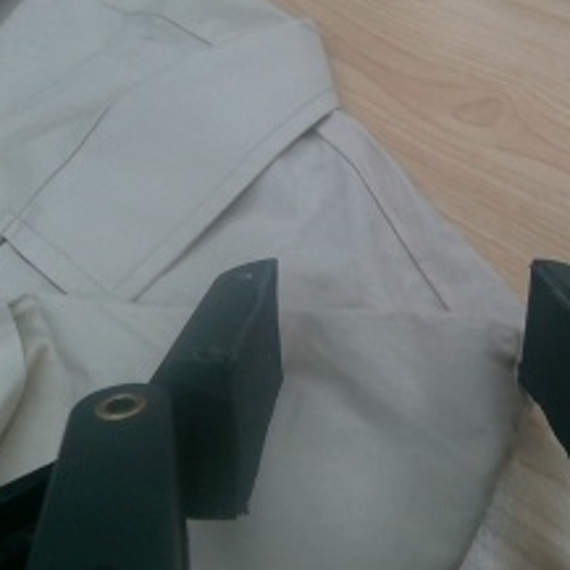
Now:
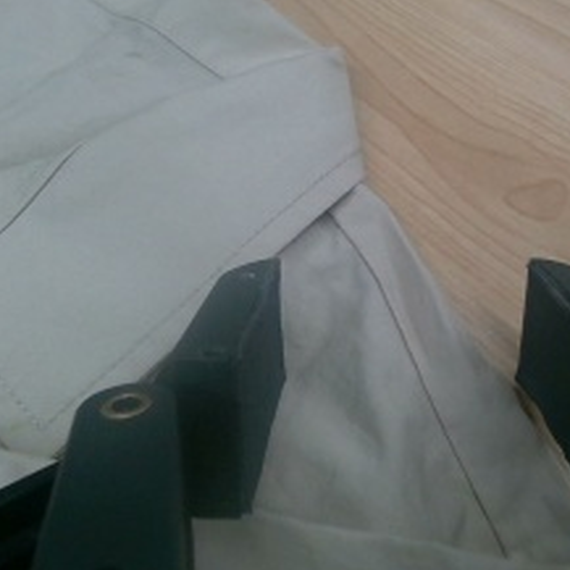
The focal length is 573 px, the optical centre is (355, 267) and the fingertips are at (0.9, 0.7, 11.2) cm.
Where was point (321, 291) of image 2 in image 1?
[314, 181]
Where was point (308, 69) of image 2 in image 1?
[288, 34]
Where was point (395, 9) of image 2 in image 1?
out of view
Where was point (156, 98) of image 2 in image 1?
[170, 67]
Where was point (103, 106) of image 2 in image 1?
[128, 77]
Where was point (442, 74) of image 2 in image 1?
[395, 32]
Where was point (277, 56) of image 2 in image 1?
[262, 29]
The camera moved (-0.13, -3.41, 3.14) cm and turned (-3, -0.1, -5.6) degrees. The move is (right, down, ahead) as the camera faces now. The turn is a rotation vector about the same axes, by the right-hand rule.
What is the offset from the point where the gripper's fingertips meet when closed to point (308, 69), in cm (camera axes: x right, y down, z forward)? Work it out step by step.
Match in image 1: (288, 34)
Lens distortion: small
Without the rotation = (288, 34) rotated by (3, 0.1, 5.6) degrees = (313, -7)
Parallax in y = -7 - 69 = -76 px
Pixels from centre = -7 - 267 = -274 px
Depth = (focal length · move down - pixels from centre · move ahead) / parallax = (573 · (-3.41) - (-274) · 3.14) / (-76) = (-1953.93 - (-860.36)) / (-76) = -1093.57 / (-76) = 14.4 cm
Right of the camera = (x - centre x) · depth / focal length = (308 - 355) · 14.4 / 573 = -1.2 cm
Down from the camera = (y - centre y) · depth / focal length = (69 - 267) · 14.4 / 573 = -5.0 cm
Offset = (right, down, depth) - fingertips = (-1.2, -5.0, 14.4) - (0.9, 0.7, 11.2) = (-2.1, -5.7, 3.2) cm
Between the fingers? no
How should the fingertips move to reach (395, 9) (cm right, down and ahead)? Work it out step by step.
Match in image 1: out of view, so can't triangulate
Depth ≈ 17.1 cm
Right of the camera = (x - centre x) · depth / focal length = (395 - 355) · 17.1 / 573 = 1.2 cm
Down from the camera = (y - centre y) · depth / focal length = (9 - 267) · 17.1 / 573 = -7.7 cm
Offset = (right, down, depth) - fingertips = (1.2, -7.7, 17.1) - (0.9, 0.7, 11.2) = (0.3, -8.4, 5.9) cm
Between the fingers? no
